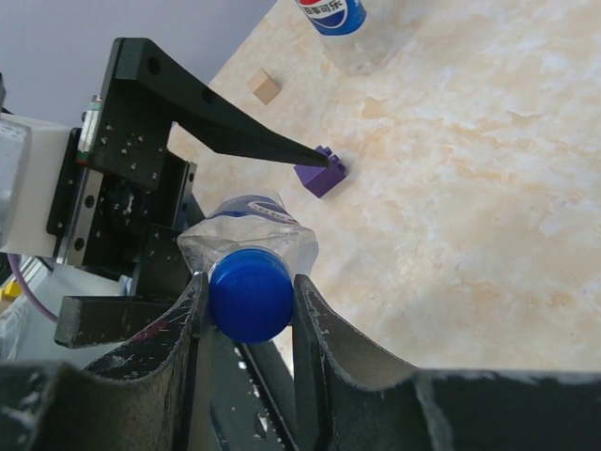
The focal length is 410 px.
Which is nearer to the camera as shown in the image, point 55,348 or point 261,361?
point 261,361

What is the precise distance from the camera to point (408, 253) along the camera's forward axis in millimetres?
369

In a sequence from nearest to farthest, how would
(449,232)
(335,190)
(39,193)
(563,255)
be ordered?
(39,193) → (563,255) → (449,232) → (335,190)

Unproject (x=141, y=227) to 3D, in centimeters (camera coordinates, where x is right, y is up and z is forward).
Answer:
(-8.7, -0.1, 21.6)

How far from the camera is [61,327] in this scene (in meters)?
0.162

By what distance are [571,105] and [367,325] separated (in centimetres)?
24.3

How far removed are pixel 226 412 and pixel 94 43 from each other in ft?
1.867

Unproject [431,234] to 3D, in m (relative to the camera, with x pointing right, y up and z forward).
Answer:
(0.113, -0.008, 0.364)

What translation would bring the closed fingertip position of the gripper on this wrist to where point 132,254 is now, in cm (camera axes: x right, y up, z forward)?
(-7.5, 0.6, 6.5)

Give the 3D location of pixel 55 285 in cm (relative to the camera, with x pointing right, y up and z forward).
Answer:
(-45.6, -11.1, 71.9)

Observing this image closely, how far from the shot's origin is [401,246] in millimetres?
375

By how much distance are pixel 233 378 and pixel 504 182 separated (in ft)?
1.035

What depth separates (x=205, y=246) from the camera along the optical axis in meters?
0.183

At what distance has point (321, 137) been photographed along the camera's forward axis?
48.2cm

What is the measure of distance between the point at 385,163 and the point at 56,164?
0.318 metres

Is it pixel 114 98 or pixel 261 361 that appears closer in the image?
pixel 114 98

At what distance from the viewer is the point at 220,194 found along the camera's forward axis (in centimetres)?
55.1

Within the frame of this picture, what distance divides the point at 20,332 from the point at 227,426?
1.817 feet

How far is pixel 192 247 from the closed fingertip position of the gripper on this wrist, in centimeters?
5.1

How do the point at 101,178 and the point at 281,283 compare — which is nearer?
the point at 281,283

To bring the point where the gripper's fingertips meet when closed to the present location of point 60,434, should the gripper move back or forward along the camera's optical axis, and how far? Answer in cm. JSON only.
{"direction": "back", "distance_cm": 11.6}

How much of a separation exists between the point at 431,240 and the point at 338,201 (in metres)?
0.110

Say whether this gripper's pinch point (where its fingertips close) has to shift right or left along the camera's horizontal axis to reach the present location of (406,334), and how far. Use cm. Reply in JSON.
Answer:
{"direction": "right", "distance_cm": 10.3}

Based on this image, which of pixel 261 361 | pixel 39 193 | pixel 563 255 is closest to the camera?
pixel 39 193

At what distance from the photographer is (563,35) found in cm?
36.6

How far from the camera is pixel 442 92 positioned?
0.412 m

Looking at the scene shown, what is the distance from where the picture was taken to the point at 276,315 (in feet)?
0.446
